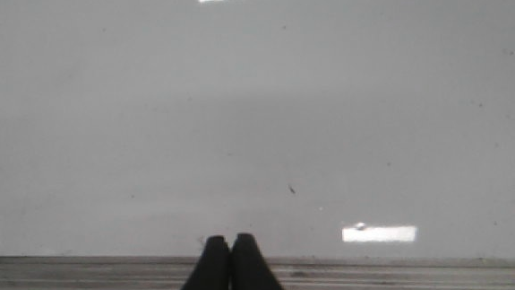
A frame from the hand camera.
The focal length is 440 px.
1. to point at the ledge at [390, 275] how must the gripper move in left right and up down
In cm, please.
right 5.7 and down 2.7
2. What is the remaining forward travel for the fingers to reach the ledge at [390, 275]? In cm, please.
3.2
